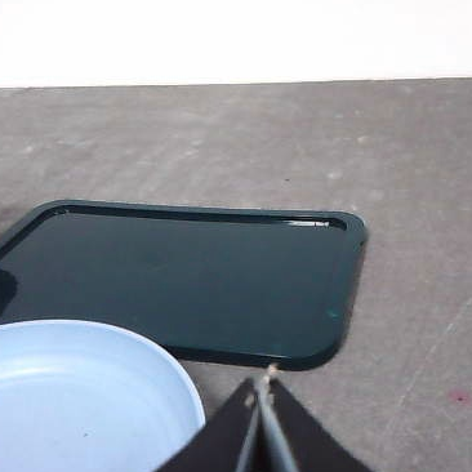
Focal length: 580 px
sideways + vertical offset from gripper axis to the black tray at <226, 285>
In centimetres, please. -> Shift 2.1 centimetres left and 6.2 centimetres down.
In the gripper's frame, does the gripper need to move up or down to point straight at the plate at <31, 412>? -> Go down.
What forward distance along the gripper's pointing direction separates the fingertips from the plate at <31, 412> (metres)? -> 0.138 metres forward.
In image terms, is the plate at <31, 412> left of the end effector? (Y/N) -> Y
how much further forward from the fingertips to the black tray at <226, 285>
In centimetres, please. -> Estimated 22.2 centimetres.
